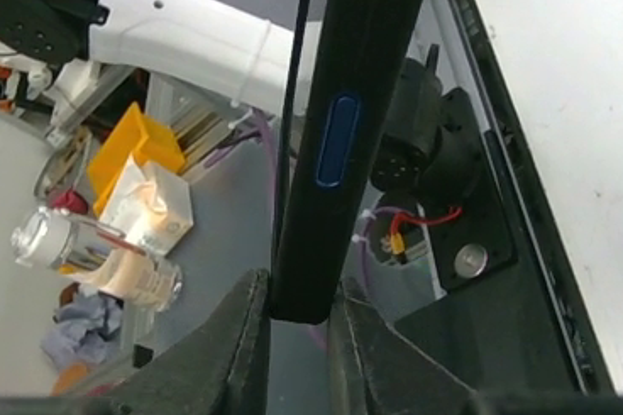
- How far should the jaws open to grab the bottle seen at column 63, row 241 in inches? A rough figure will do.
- Approximately 3 inches.
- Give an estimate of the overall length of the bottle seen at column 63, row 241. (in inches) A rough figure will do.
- Somewhere around 8 inches.
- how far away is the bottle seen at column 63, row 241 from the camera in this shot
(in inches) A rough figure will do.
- Somewhere near 29 inches.
